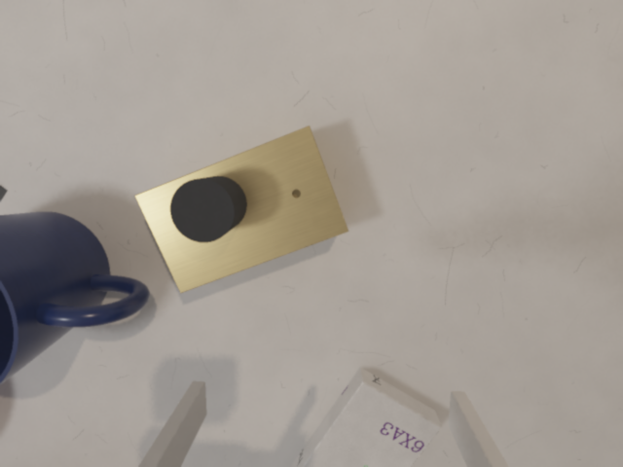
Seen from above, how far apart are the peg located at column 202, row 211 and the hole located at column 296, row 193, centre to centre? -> 4.1 centimetres.
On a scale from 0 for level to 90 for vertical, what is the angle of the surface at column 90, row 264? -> 86 deg.
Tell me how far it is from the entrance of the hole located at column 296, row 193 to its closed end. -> 0.6 centimetres.
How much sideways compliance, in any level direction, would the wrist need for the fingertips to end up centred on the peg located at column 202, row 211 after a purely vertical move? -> 7.0 centimetres.
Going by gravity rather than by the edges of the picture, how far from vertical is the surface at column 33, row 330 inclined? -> 2 deg.
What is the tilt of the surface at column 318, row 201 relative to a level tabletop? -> 0 deg.
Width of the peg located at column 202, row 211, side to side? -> 3.0 centimetres.
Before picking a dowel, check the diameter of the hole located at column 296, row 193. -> 0.5 centimetres.
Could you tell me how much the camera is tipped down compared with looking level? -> 79 deg.
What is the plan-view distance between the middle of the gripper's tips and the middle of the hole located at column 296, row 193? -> 5.0 centimetres.
